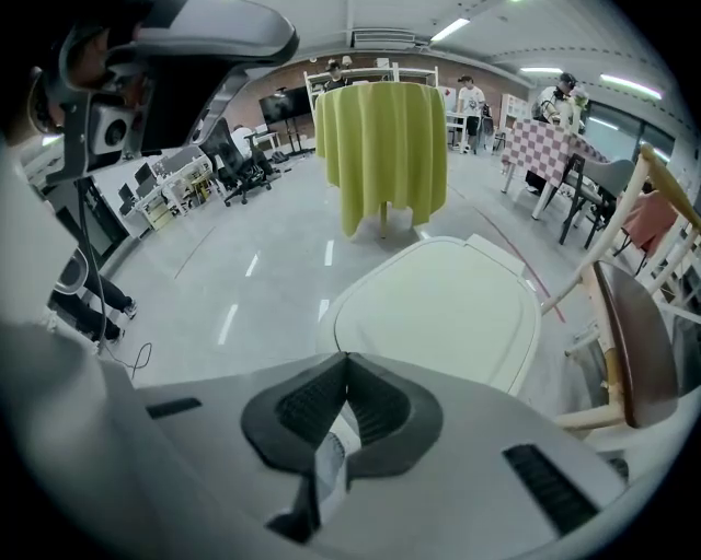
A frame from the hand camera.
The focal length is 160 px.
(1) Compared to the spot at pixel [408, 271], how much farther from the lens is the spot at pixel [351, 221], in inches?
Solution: 23.9 inches
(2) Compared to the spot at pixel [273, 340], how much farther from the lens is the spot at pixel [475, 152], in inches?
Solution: 76.9 inches
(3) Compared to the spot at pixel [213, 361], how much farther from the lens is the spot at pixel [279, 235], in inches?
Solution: 20.9 inches
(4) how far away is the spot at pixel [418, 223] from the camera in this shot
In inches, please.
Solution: 32.0 inches
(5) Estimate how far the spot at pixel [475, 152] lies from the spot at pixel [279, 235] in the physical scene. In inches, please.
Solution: 167.1 inches
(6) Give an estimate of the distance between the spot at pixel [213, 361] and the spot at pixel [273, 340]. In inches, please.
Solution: 12.5 inches
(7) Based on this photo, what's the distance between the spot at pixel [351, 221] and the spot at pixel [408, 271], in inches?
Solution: 26.2 inches
